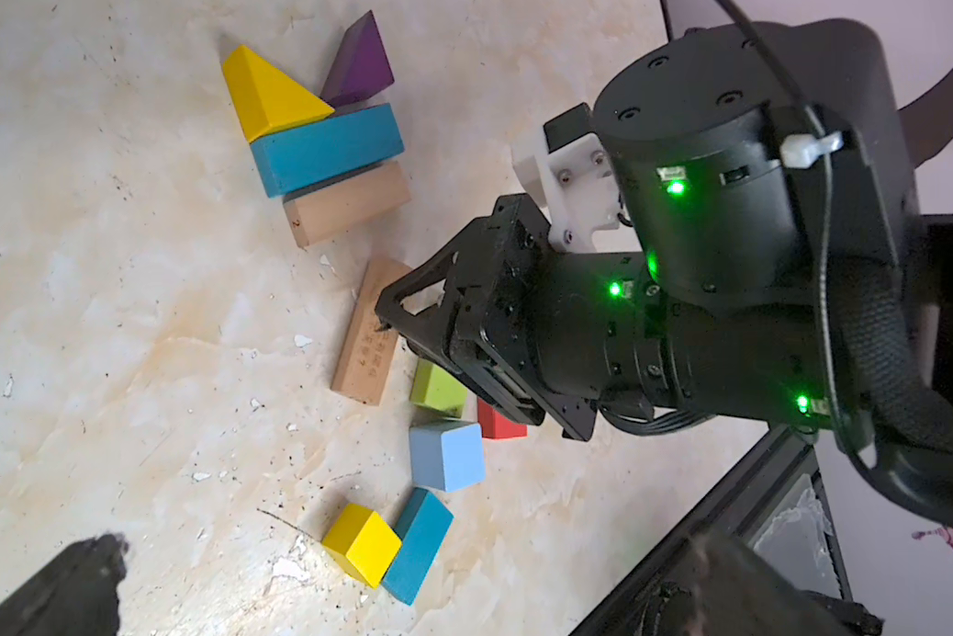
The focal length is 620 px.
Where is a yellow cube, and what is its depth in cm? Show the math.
Location: (363, 542)
Endpoints: (333, 524), (390, 562)
Span in the image = √((390 - 333)² + (562 - 524)²) = 69 px
Real span ≈ 3.4 cm
Distance from the camera = focal length · real span / span in the image = 620 · 3.4 / 69 = 30.6 cm
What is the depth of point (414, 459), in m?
0.356
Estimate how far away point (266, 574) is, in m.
0.299
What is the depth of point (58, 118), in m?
0.275
